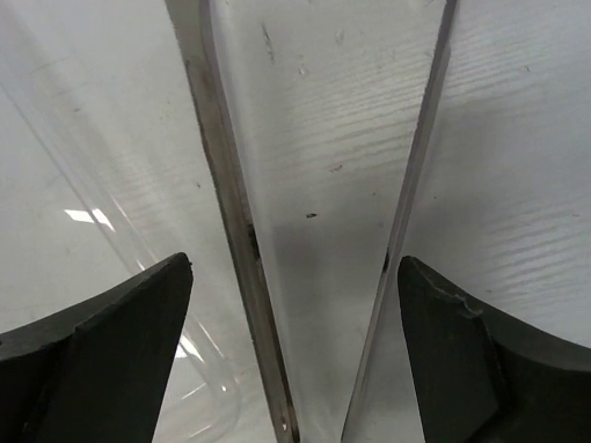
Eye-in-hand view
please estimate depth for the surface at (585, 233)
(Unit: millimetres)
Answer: 151 millimeters
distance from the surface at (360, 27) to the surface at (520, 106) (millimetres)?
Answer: 62 millimeters
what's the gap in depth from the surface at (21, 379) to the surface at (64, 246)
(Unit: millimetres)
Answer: 160 millimeters
